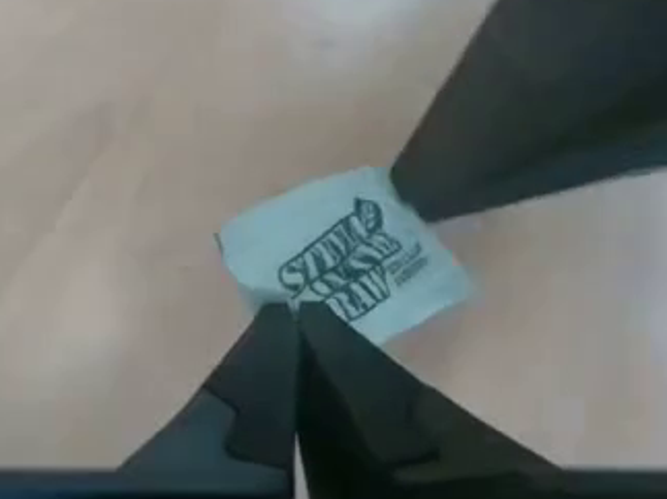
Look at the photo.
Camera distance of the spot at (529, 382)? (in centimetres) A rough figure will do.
18cm

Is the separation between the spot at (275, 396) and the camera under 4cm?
No

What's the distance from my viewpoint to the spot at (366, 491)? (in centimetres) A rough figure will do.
7cm

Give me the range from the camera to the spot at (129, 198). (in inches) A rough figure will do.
5in

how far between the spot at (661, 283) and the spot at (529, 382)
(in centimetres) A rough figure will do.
7cm

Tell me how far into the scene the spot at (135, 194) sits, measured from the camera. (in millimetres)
126mm

